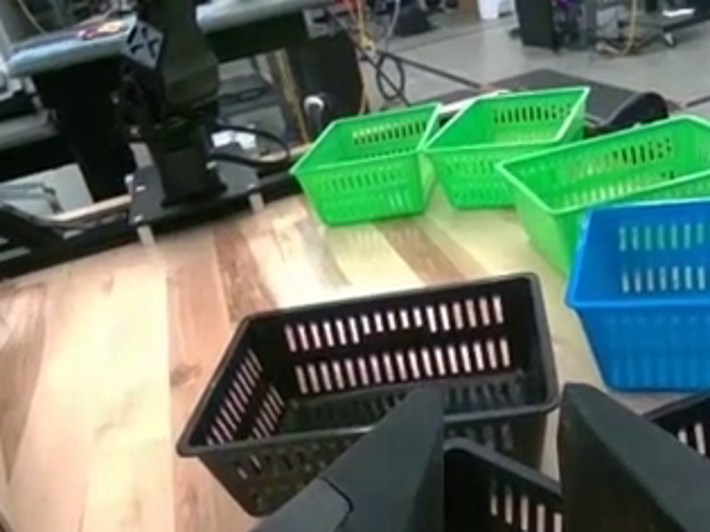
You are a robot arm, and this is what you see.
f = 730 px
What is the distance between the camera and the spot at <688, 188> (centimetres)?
44
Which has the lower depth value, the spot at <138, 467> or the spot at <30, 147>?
spot at <138, 467>
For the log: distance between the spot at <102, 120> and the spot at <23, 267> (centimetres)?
57
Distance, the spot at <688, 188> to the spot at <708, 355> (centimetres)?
15
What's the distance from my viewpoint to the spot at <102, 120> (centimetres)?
130
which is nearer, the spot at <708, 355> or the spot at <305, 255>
spot at <708, 355>
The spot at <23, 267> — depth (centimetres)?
79
